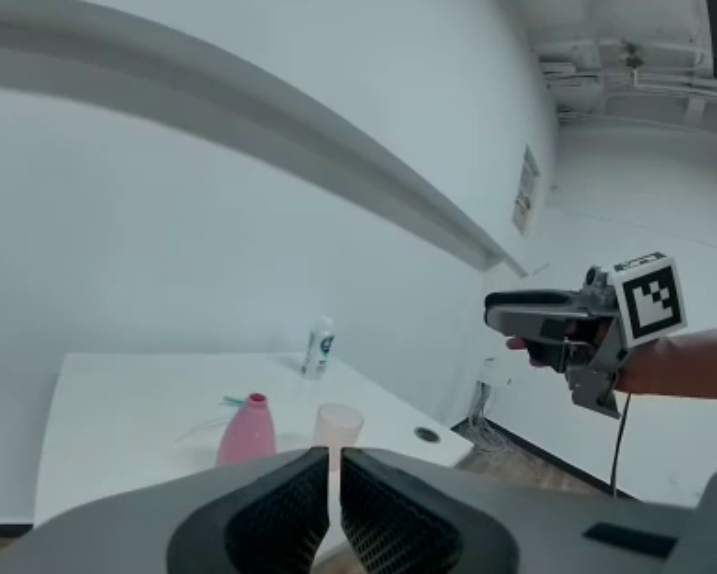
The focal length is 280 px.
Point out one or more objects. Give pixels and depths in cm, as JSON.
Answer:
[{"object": "container", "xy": [249, 429], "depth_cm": 29.2}]

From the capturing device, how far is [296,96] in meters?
0.646

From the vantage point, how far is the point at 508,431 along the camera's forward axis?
7.415 ft

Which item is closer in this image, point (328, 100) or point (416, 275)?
point (328, 100)

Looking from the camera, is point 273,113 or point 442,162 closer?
point 273,113

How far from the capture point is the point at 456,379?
2.045m

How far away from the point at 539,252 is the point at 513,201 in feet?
3.173

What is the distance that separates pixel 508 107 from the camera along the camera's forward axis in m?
1.410

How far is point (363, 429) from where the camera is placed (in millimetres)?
564

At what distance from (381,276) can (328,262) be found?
0.965 feet

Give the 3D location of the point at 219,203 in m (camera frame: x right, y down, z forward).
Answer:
(-0.366, -0.230, 0.680)

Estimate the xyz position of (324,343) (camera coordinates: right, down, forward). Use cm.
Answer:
(-9.2, 15.3, 73.9)

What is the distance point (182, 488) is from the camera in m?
0.059

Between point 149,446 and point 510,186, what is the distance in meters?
2.009

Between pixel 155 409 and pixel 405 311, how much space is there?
113.5 centimetres

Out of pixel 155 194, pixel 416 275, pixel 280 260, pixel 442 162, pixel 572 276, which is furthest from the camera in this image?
pixel 572 276

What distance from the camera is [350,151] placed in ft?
3.027

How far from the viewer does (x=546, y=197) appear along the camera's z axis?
2.302 meters
